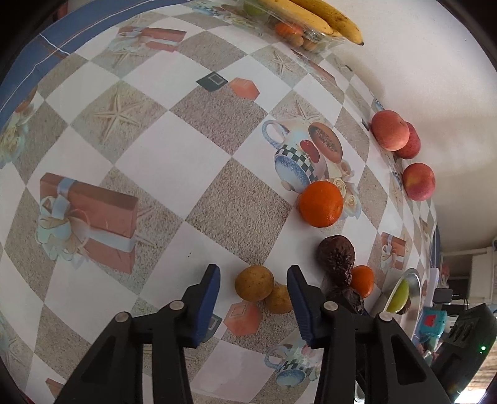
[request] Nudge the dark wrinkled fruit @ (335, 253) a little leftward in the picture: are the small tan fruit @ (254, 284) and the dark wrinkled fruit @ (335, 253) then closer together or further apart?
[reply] closer together
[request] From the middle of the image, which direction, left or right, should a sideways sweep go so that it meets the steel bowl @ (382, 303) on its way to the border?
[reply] right
